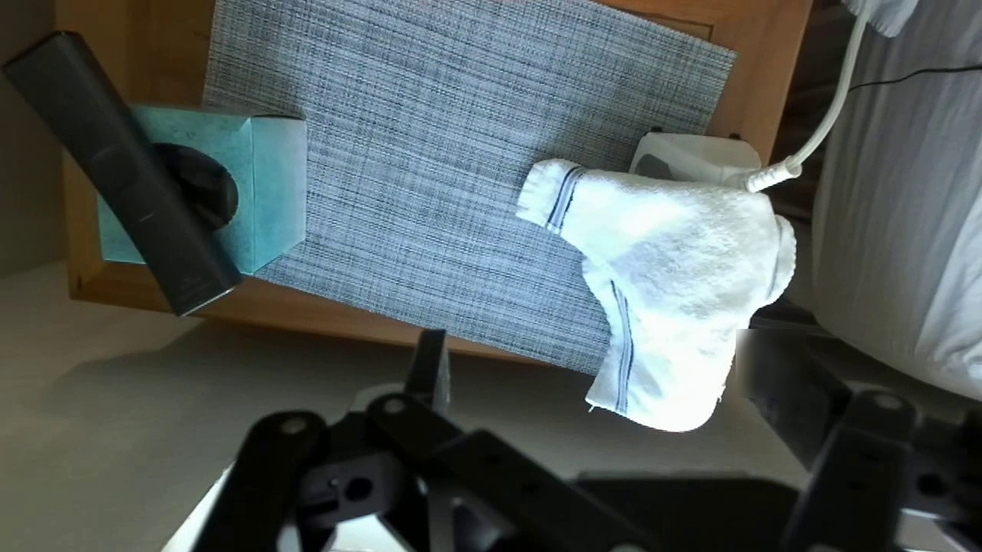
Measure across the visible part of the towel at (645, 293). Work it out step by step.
Real size ≈ 20.6 cm
Endpoints: (626, 416), (664, 180)
Size in the image = √((664 - 626)² + (416 - 180)²) = 239 px
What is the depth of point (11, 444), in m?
0.48
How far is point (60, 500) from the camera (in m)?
0.44
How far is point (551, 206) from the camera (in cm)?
51.9
